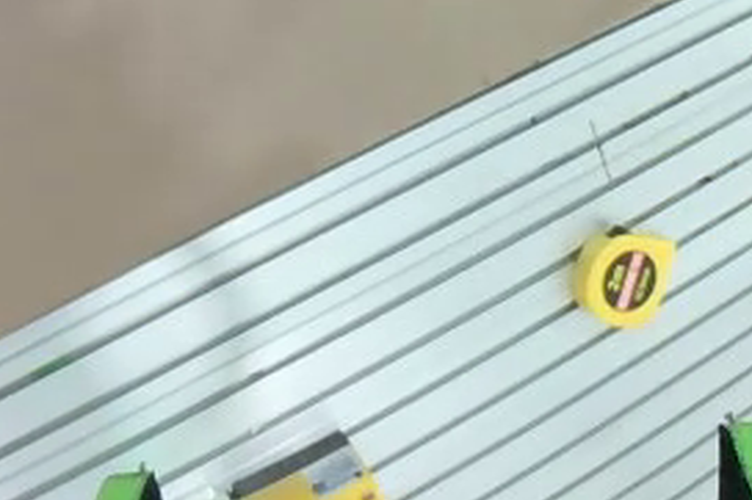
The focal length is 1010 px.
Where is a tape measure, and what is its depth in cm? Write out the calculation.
Location: (623, 269)
Endpoints: (609, 324), (632, 233)
Apparent size = sqrt((632 - 609)^2 + (324 - 233)^2) = 94 px
True size: about 5.8 cm
Depth = focal length * true size / apparent size = 1010 * 5.8 / 94 = 62.3 cm
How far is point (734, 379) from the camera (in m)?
0.689
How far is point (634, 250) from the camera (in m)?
0.604
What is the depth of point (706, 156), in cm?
63.9
